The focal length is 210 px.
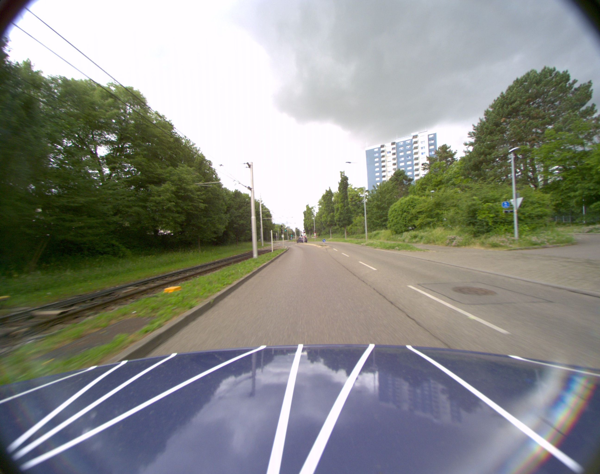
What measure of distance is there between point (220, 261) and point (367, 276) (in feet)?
47.5

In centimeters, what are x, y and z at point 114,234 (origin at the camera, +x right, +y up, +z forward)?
(-1715, 42, 1933)

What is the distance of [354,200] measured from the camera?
53.2 metres

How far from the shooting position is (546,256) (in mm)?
10120

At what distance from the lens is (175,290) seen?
287 inches

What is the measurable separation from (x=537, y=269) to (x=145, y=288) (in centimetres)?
1532

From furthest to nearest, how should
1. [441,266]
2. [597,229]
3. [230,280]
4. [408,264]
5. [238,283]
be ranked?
1. [597,229]
2. [408,264]
3. [441,266]
4. [230,280]
5. [238,283]

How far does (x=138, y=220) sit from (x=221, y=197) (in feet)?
30.7

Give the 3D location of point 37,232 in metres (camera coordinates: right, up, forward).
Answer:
(-16.98, 0.46, 13.55)

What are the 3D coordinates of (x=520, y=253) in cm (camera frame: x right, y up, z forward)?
(1214, -76, 1163)

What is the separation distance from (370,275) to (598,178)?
26.7 metres

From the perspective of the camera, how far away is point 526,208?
45.8ft

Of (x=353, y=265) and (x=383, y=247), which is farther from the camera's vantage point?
(x=383, y=247)

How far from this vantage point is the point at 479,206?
15.0m

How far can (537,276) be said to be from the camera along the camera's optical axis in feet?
22.1

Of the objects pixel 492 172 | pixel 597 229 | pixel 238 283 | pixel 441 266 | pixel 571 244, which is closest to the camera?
pixel 238 283

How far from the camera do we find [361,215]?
50.2 meters

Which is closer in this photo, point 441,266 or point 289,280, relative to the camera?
point 289,280

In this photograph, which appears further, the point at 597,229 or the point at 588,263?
the point at 597,229

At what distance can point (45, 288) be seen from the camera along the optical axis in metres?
8.35

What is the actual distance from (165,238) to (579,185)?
43.3 m

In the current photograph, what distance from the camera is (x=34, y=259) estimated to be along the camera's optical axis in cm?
1347

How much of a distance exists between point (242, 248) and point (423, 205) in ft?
83.8
